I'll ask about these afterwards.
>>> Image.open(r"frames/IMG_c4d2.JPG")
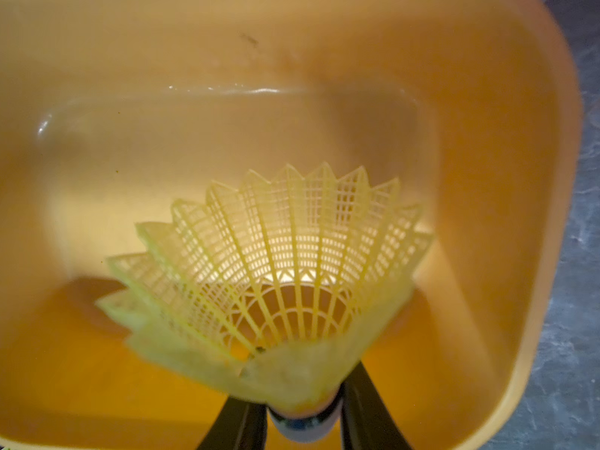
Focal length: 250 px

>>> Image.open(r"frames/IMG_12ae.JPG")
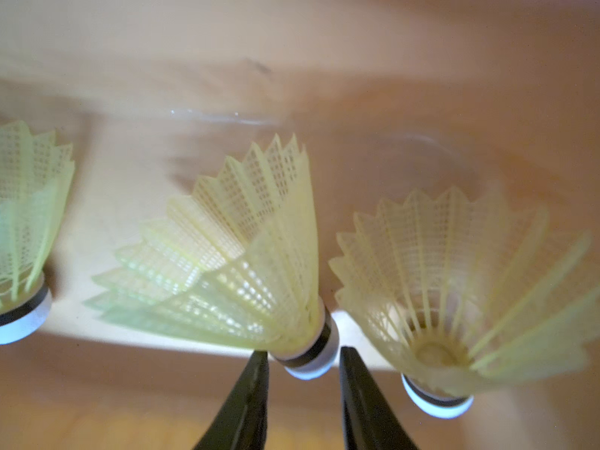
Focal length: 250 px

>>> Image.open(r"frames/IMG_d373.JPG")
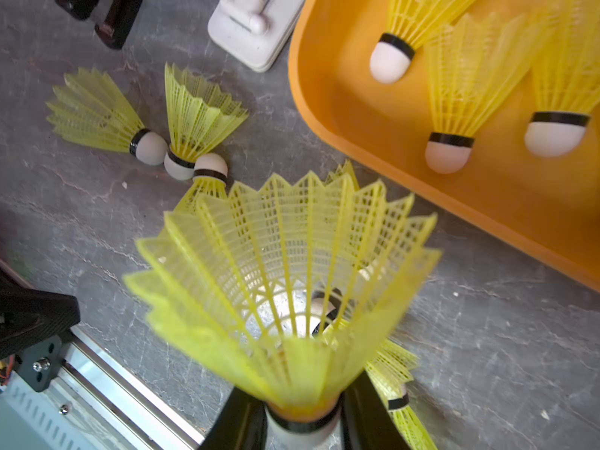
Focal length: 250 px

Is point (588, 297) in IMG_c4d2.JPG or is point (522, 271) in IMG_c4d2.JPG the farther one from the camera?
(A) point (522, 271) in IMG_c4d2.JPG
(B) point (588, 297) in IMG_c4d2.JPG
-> (B) point (588, 297) in IMG_c4d2.JPG
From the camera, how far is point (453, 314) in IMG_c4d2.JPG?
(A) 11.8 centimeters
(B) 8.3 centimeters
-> (A) 11.8 centimeters
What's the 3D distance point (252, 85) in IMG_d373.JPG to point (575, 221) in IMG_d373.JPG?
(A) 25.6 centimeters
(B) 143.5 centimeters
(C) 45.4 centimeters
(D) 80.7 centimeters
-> (A) 25.6 centimeters
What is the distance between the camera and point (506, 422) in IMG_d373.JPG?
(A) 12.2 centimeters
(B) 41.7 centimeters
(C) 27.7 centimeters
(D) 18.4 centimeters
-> (D) 18.4 centimeters
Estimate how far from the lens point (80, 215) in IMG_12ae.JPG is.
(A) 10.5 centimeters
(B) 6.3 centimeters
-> (A) 10.5 centimeters
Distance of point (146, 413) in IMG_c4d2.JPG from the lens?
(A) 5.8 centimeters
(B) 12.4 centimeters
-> (B) 12.4 centimeters
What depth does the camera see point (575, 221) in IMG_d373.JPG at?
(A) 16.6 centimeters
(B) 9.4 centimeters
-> (A) 16.6 centimeters
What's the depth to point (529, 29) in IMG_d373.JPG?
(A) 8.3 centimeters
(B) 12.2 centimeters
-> (B) 12.2 centimeters
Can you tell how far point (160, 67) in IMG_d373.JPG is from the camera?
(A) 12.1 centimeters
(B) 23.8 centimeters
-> (B) 23.8 centimeters
